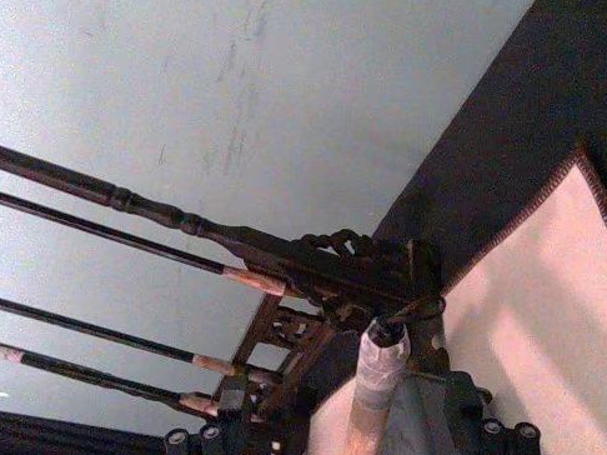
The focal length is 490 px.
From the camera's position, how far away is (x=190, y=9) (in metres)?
0.36

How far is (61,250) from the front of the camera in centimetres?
59.8

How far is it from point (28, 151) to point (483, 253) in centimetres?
43.1

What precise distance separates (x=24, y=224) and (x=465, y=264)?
19.55 inches

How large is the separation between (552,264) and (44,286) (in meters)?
0.64

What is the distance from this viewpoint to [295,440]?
48.1cm

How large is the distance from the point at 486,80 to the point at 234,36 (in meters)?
0.19

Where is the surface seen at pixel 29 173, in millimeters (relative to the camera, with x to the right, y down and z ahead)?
(-146, -29, 267)

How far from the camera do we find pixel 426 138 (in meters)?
0.41

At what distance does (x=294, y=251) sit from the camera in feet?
0.96

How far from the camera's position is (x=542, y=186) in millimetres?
237

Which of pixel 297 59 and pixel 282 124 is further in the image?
pixel 282 124

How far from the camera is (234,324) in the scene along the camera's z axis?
0.68m

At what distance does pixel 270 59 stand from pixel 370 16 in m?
0.08

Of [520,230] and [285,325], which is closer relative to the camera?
[520,230]

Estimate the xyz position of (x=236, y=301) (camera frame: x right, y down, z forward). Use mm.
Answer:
(-85, 96, 637)

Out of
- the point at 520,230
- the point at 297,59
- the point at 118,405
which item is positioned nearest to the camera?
the point at 520,230

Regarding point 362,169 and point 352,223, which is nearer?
point 362,169

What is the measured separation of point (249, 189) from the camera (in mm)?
487

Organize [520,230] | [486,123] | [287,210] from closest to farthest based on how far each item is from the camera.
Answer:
[520,230] < [486,123] < [287,210]

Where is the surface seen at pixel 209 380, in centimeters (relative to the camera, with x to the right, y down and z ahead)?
(-15.7, 25.6, 82.4)

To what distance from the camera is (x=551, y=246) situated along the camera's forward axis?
8.68 inches

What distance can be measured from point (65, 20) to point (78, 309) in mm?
441
